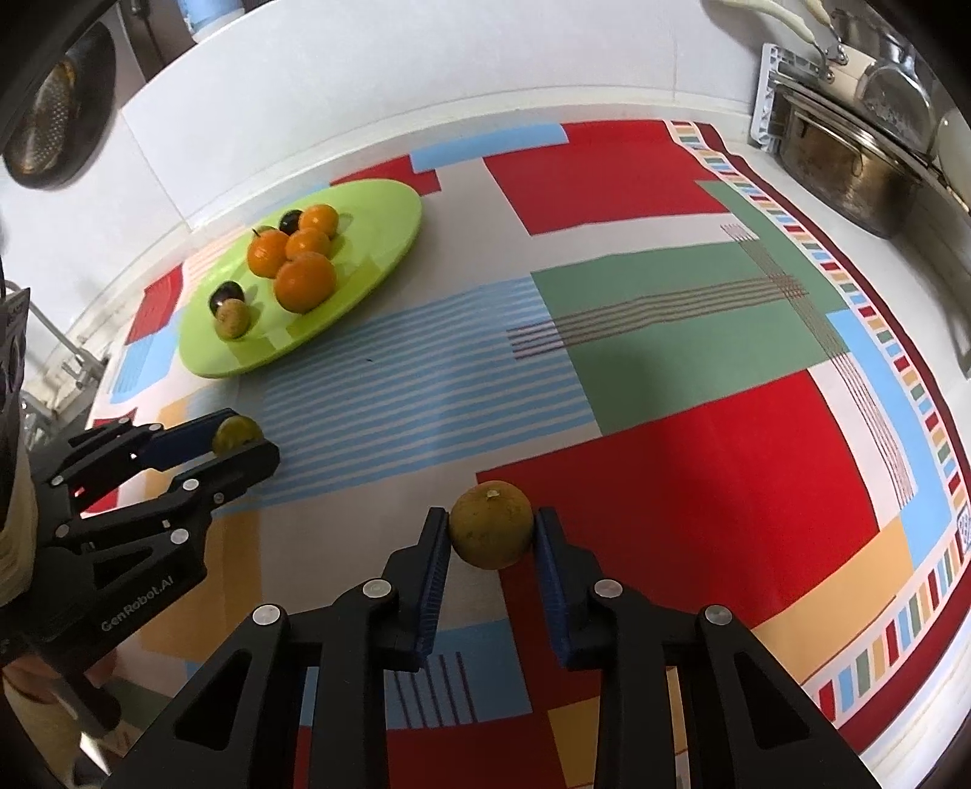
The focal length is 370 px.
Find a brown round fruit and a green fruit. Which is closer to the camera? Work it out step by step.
Brown round fruit: at (490, 521), depth ~ 10.3 cm
Green fruit: at (237, 431), depth ~ 14.0 cm
Comparison: 10.3 < 14.0
Closer: brown round fruit
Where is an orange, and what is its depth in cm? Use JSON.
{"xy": [304, 283], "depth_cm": 18.8}
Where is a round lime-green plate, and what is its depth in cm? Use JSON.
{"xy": [379, 212], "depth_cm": 25.0}
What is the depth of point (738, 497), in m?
0.129
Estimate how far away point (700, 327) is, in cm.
17.2
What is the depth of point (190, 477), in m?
0.105
